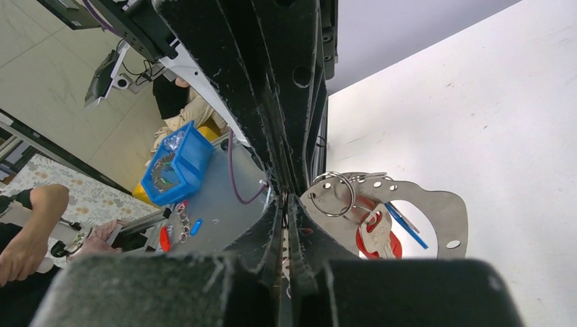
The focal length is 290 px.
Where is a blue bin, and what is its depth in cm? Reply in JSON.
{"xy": [189, 163], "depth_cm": 87.1}
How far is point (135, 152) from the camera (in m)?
2.71
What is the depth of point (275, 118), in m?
0.14
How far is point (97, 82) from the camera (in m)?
0.70
